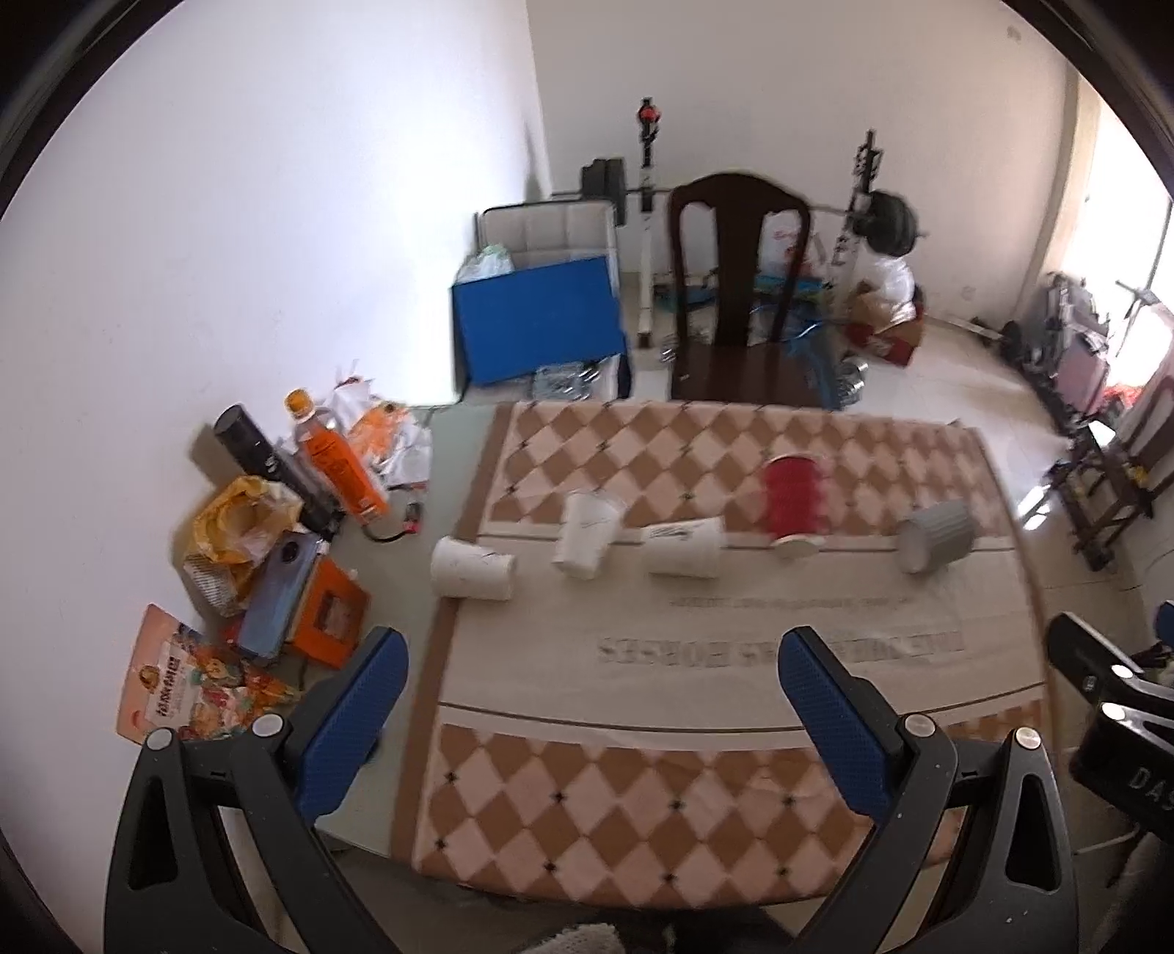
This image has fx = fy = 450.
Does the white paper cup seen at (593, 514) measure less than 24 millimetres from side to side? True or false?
false
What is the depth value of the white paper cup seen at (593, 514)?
Somewhere near 527 millimetres.
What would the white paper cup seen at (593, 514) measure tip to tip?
103 millimetres or so.
